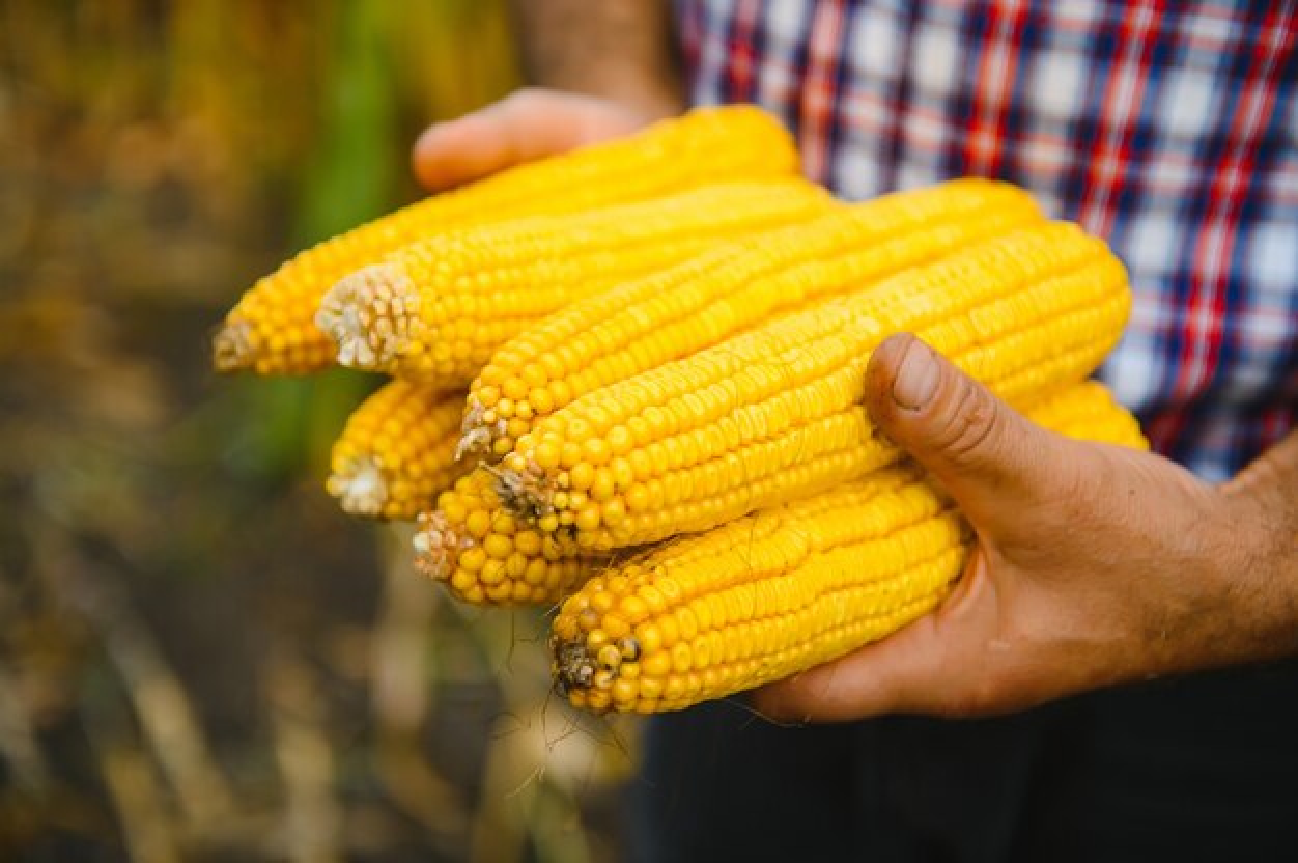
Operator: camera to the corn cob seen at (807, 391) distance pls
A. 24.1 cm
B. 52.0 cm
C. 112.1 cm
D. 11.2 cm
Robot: B.
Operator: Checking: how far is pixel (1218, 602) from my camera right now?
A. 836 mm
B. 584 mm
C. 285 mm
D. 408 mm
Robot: B.
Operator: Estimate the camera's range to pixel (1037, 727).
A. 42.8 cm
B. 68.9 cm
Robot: B.
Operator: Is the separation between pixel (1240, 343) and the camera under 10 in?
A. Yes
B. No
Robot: B.
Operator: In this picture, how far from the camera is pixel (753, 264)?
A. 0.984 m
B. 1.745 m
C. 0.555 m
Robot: C.
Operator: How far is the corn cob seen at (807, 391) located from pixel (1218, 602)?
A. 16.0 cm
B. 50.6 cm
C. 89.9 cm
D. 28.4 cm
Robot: A.
